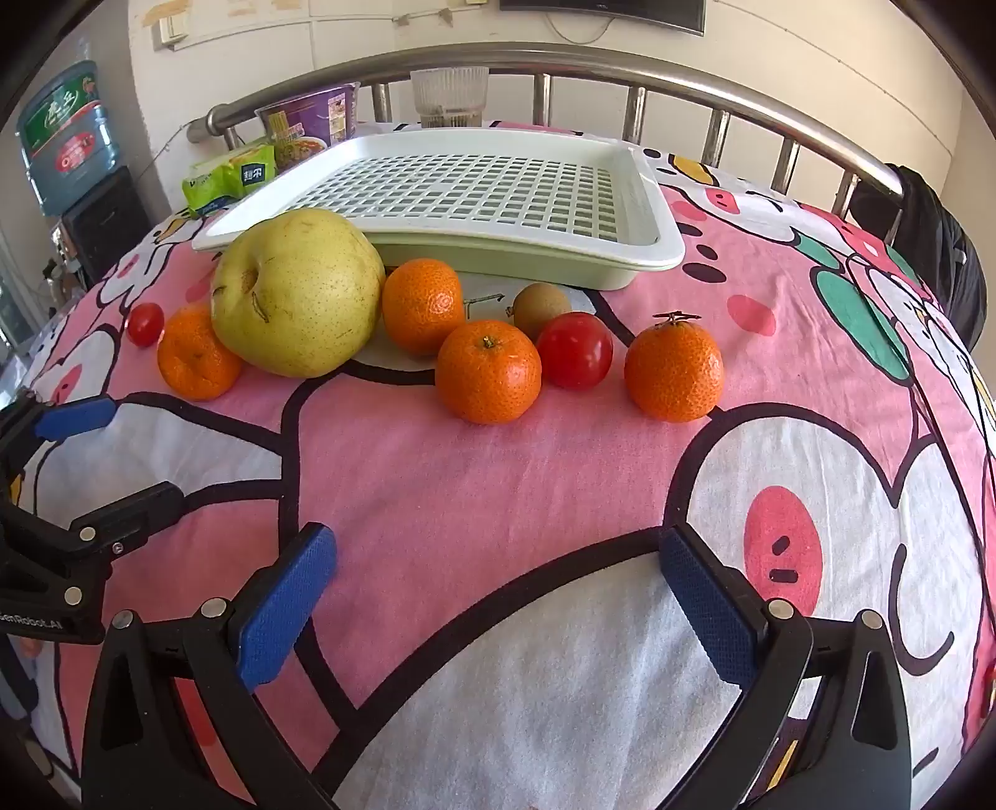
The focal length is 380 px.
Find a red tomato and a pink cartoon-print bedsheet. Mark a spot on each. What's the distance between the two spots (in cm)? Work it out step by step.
Red tomato: at (576, 341), depth ≈ 13.2 cm
Pink cartoon-print bedsheet: at (496, 648), depth ≈ 9.3 cm
Offset in the image plane ≈ 9.6 cm
Depth offset = 13.2 - 9.3 = 3.9 cm
Distance = √(offset in the image plane² + depth offset²) = √(9.6² + 3.9²) = 10.4 cm
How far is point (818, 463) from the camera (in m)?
0.125
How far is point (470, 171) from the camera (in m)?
0.283
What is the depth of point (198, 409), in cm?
14.2
